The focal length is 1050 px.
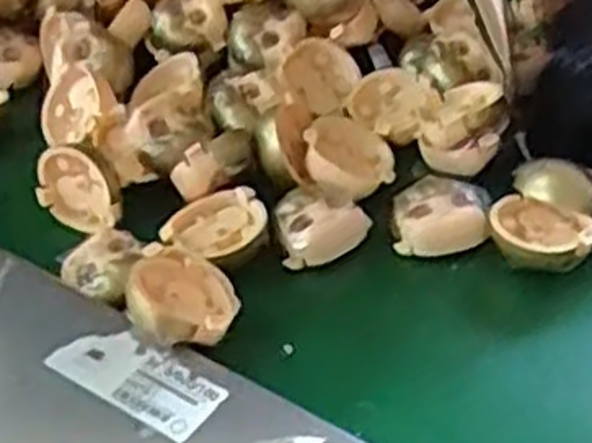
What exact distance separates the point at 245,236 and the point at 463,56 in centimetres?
17.6

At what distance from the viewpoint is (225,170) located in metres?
0.54

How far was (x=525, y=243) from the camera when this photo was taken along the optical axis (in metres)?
0.50

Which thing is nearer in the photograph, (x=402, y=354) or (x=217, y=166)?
(x=402, y=354)

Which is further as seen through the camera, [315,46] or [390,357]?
[315,46]

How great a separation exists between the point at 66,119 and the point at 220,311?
0.619ft

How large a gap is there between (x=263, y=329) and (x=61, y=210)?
0.14m

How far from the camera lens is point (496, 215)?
0.51 meters

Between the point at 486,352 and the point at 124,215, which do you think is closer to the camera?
the point at 486,352

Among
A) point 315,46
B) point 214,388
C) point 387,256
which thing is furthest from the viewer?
point 315,46

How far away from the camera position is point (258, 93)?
58.0 centimetres

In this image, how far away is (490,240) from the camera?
519mm

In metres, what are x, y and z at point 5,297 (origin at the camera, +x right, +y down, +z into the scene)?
(-0.136, 0.035, 0.492)

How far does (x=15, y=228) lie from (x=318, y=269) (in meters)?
0.18

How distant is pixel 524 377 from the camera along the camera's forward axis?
46.6 cm

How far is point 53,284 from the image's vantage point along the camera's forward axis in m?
0.50

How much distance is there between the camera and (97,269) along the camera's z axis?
50.5 cm

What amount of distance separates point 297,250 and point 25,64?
235 millimetres

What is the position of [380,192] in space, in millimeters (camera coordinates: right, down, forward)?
(44, -15, 546)

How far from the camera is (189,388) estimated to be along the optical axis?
1.449 feet

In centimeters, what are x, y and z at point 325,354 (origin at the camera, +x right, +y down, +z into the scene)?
(1.4, 6.1, 48.2)

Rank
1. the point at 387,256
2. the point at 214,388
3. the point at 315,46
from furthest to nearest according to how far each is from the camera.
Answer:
1. the point at 315,46
2. the point at 387,256
3. the point at 214,388

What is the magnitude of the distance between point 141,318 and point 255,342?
0.06 meters
